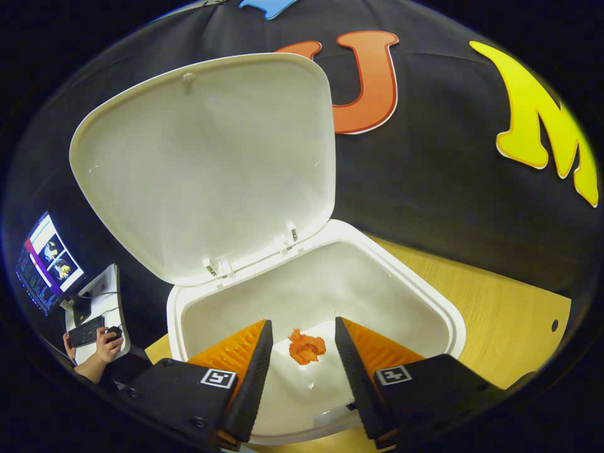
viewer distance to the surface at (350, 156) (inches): 16.5
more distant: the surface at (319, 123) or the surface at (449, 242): surface at (449, 242)
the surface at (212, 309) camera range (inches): 6.9
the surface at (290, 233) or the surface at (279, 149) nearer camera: surface at (279, 149)
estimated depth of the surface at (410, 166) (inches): 13.6
